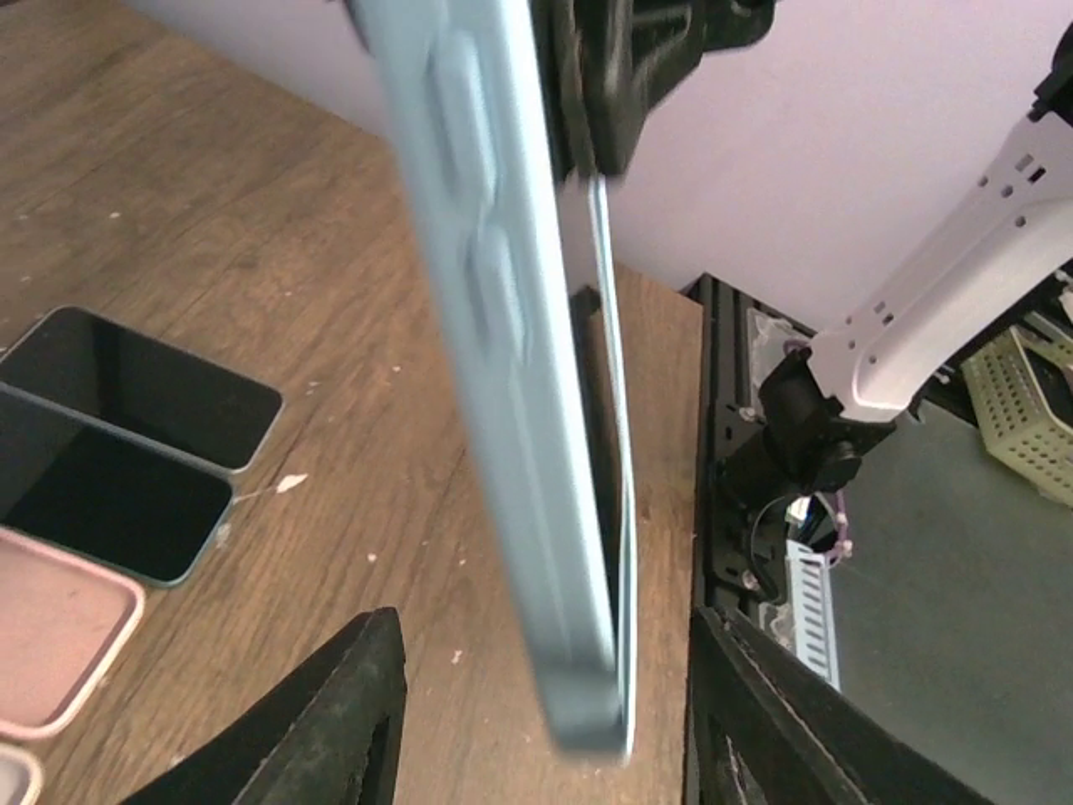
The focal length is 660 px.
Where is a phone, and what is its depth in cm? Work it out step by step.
Location: (94, 493)
Edges: (73, 551), (119, 438)
Apparent span = sqrt((119 - 73)^2 + (551 - 438)^2) = 122 px
Actual span ≈ 6.8 cm
Distance = focal length * actual span / apparent span = 660 * 6.8 / 122 = 36.8 cm
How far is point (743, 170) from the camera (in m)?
0.69
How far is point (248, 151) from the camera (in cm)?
57.7
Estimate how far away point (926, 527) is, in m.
0.66
